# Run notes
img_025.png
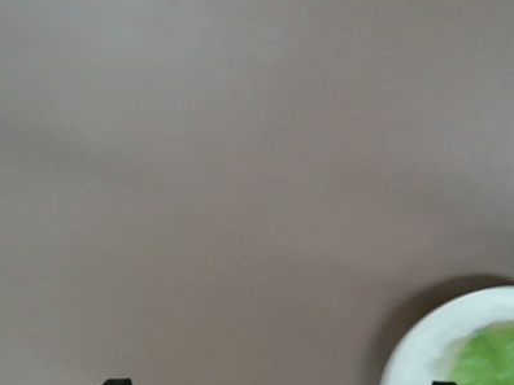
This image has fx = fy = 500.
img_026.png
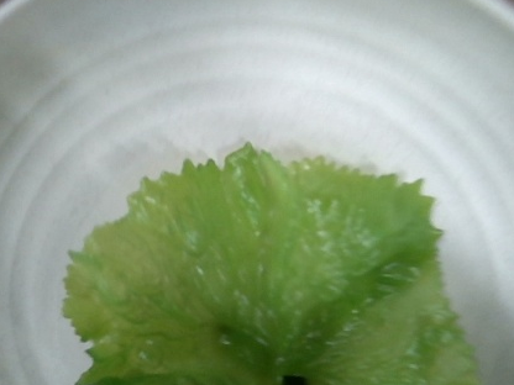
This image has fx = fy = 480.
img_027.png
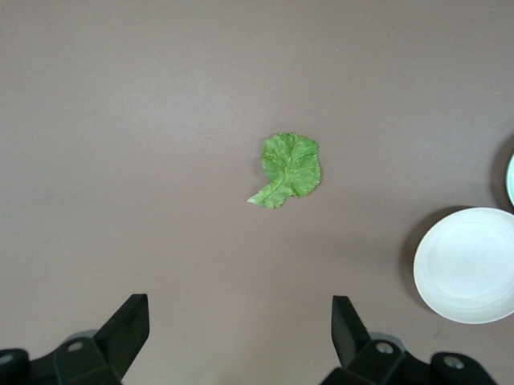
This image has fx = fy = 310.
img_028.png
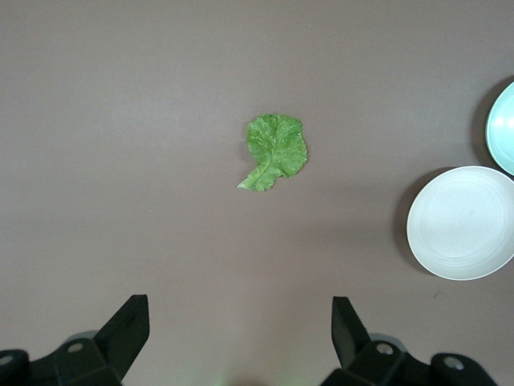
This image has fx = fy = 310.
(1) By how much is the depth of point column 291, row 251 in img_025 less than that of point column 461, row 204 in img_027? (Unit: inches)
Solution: 4.4
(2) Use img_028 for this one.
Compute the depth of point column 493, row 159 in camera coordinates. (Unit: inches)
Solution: 23.2
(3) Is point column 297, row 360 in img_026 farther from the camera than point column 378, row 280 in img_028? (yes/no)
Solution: no
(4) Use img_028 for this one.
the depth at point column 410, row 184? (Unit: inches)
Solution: 23.8
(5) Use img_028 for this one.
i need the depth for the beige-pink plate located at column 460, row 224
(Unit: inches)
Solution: 23.6
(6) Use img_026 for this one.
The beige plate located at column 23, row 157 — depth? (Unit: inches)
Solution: 5.4
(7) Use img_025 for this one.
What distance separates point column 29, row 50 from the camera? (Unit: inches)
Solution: 18.2
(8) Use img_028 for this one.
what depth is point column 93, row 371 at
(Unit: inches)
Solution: 3.4
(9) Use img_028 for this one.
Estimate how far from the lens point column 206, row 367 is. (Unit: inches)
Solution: 26.9
